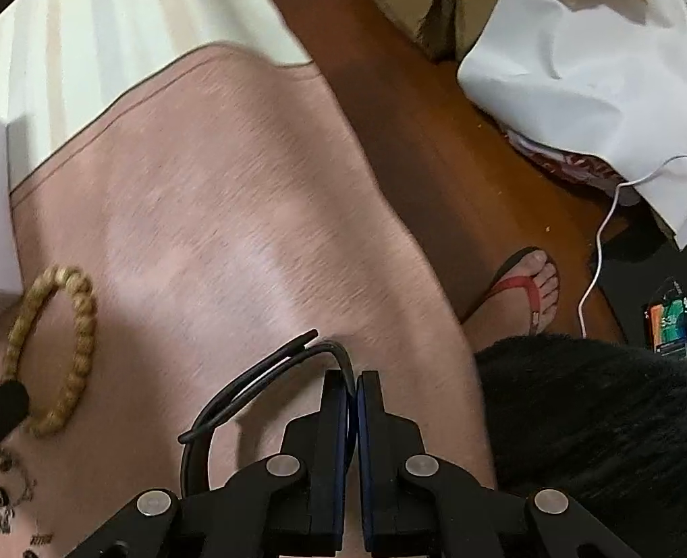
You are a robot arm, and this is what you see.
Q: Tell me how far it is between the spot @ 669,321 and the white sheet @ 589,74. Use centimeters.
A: approx. 37.3 cm
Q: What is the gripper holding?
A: It is holding a thin, black, curved band or loop.
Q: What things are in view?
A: Beaded bracelet, black loop, pinkish mat, pale cloth, sandalled foot, white sheet, white cable
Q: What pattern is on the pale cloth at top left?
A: Striped
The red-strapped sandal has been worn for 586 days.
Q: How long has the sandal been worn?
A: 586 days
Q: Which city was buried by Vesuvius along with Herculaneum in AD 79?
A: Pompeii was buried by the eruption.
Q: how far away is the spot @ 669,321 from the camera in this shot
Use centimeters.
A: approx. 47.7 cm
